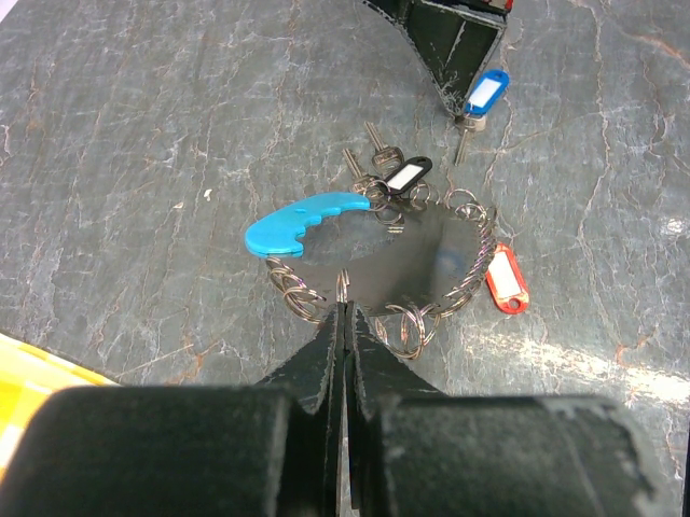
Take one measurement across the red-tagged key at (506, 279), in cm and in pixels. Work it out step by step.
Physical span: about 2.2 cm
Endpoints: (490, 286), (521, 273)
Span in pixels = sqrt((521 - 490)^2 + (286 - 273)^2) = 34 px
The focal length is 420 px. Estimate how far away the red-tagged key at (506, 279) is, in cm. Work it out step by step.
Depth = focal length * physical span / span in pixels = 420 * 2.2 / 34 = 27.2 cm
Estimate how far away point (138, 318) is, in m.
0.309
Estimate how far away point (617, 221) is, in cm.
28.0
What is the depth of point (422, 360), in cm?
26.7
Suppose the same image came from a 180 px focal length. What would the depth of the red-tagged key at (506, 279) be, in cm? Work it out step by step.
Depth = focal length * physical span / span in pixels = 180 * 2.2 / 34 = 11.6 cm
